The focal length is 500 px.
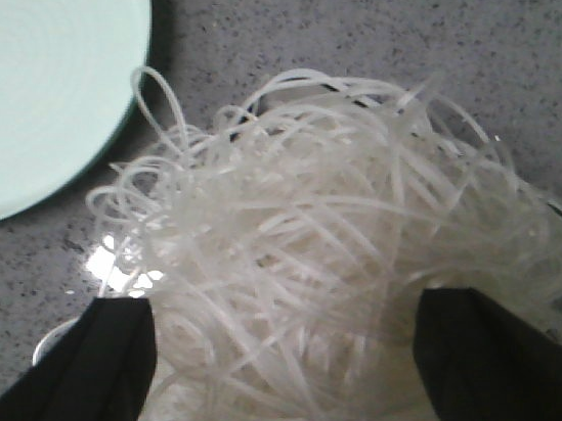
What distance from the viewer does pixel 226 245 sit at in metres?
0.144

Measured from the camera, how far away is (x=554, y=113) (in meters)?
0.216

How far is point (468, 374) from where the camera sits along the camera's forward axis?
78mm

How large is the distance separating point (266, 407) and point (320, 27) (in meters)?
0.172

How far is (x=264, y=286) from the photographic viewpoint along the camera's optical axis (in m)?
0.131

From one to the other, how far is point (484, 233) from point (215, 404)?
0.091 m

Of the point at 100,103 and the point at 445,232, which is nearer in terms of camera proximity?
the point at 445,232

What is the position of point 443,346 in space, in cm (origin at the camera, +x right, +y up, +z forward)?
(2.7, -2.3, 8.5)

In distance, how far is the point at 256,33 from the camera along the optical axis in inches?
9.35

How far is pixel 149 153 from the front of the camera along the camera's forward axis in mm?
234

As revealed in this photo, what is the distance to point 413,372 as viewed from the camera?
0.131 m

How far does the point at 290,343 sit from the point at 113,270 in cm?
12.8

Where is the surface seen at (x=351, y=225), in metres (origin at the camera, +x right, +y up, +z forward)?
(0.017, -0.004, 0.124)

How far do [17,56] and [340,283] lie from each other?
8.52 inches

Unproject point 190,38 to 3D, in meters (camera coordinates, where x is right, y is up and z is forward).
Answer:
(-0.043, 0.083, 0.240)

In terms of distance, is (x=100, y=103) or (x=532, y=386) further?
(x=100, y=103)

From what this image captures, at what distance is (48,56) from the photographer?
24.7 centimetres

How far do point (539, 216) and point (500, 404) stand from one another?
0.120 metres

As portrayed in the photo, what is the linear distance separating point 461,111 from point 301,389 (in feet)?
0.475

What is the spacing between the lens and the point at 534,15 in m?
0.224

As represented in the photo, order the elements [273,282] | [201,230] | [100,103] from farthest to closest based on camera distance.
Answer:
[100,103] → [201,230] → [273,282]

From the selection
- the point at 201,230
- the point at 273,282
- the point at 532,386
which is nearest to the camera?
the point at 532,386

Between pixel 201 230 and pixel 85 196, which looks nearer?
pixel 201 230
